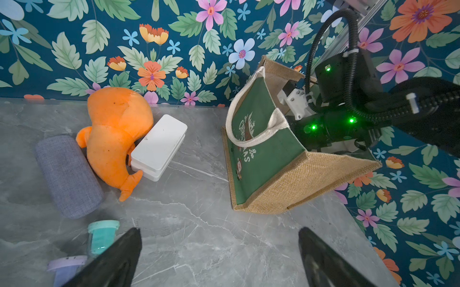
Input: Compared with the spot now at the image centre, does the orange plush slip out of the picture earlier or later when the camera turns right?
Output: earlier
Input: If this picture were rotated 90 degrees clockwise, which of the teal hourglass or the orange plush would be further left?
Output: the teal hourglass
